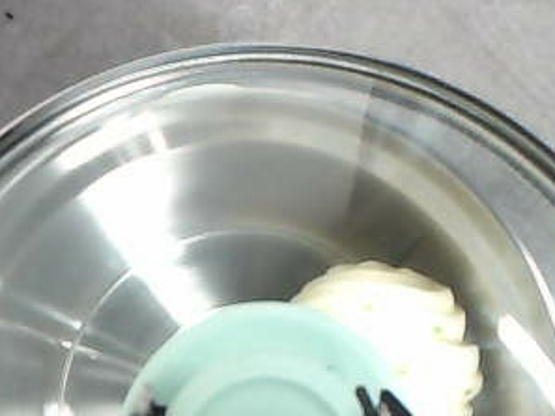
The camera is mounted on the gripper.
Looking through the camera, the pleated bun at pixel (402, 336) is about 17.9cm away.
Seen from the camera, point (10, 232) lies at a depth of 16.9cm.
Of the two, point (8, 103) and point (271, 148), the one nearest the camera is point (271, 148).
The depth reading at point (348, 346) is 11.9cm.
